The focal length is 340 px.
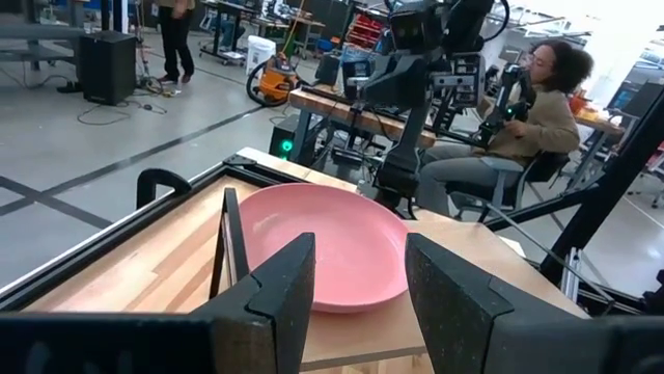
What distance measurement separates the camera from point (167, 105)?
354.8 centimetres

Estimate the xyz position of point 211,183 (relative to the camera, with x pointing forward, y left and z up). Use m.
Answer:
(0.716, 0.263, 0.014)

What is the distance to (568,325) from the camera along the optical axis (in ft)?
0.14

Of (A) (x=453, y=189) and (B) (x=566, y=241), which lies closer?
(B) (x=566, y=241)

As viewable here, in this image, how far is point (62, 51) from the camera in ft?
10.74

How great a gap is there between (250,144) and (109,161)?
121.1 cm

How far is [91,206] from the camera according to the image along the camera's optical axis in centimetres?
189.1

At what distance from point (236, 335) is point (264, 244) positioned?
0.30m

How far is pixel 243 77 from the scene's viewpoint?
5351mm

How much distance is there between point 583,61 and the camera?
1.68 metres

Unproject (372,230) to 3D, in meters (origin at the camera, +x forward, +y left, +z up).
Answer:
(0.394, -0.045, -0.047)

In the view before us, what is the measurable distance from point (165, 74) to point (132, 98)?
1.03m

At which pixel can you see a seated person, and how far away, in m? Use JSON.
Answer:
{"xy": [554, 127], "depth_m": 1.684}

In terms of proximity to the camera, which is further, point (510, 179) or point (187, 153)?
point (187, 153)

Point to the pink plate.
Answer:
(322,244)

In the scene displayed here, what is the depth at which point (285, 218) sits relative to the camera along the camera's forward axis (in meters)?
0.37

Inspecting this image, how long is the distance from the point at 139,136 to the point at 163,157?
1.363 feet

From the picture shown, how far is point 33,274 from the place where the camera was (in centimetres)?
40.4

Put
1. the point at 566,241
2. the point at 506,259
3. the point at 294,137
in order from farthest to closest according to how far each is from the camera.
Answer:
the point at 294,137, the point at 566,241, the point at 506,259
